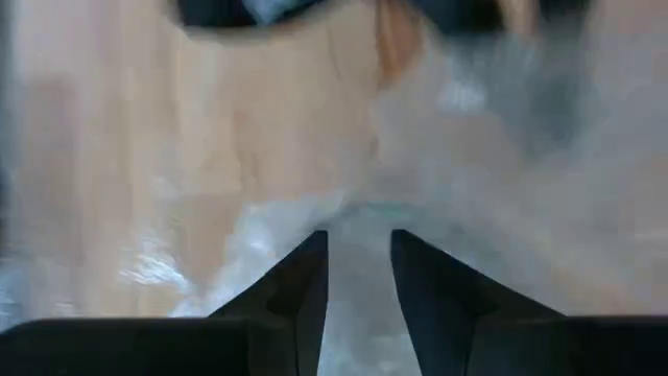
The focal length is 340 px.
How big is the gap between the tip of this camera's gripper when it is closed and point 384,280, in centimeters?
10.3

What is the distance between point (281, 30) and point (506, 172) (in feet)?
0.552

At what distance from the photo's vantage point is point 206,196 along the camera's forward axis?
225 millimetres

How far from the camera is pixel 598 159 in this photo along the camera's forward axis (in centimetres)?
19.1

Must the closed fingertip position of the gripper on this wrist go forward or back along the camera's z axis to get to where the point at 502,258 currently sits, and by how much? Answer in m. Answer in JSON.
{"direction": "forward", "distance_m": 0.085}

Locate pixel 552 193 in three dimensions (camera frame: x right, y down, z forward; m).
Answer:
(0.125, 0.002, 0.193)

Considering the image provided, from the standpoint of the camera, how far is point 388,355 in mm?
200

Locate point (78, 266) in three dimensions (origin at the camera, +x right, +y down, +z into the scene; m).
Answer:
(-0.179, 0.054, 0.235)

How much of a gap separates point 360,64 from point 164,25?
5.65 inches

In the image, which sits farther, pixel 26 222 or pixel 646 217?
pixel 26 222

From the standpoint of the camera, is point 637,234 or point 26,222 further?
point 26,222

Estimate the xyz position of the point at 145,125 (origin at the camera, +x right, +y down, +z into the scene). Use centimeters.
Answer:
(-13.2, -4.4, 23.5)

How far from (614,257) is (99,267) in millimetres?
322

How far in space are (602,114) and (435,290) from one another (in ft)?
0.616

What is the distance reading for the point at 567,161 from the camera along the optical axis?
0.632 ft

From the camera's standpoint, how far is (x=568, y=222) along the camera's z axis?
0.625ft

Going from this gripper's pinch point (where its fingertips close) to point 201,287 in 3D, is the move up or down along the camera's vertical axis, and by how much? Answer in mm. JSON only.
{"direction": "down", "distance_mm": 46}

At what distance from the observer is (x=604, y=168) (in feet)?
0.622

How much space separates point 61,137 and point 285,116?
0.559 feet

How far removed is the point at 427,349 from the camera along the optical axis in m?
0.079

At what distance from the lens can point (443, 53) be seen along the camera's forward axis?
0.207 meters

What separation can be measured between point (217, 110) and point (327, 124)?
7.6 cm

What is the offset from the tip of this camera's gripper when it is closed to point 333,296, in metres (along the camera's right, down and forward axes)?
(-0.011, 0.047, 0.098)

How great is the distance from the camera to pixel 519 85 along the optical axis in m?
0.198
